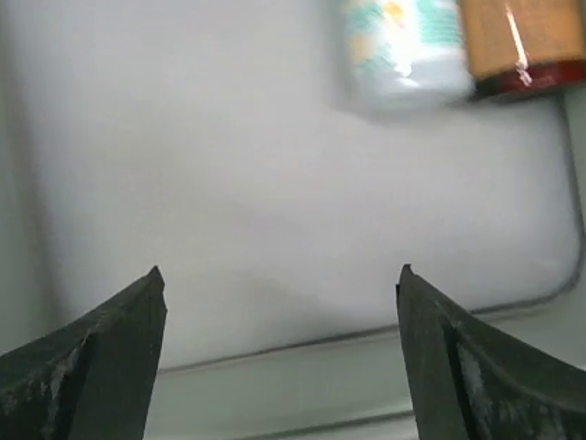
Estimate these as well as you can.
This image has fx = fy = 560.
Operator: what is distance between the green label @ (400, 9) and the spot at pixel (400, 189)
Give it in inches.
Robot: 3.0 inches
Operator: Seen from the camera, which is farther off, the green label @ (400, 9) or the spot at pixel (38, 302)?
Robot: the spot at pixel (38, 302)
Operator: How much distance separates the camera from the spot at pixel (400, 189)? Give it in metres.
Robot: 0.237 metres
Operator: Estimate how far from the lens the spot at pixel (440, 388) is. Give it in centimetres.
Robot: 10.4 centimetres
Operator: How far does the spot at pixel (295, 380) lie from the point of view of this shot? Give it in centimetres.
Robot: 20.8 centimetres
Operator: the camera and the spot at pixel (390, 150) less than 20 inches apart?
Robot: yes
